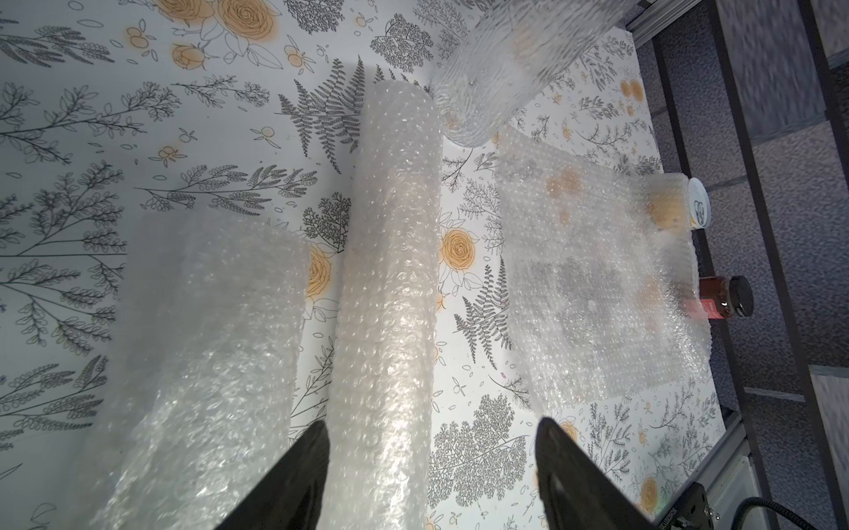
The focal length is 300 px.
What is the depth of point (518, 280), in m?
0.334
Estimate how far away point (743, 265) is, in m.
0.531
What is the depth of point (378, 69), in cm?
28.6
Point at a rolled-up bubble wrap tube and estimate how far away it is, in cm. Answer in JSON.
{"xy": [378, 407], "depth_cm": 18.2}
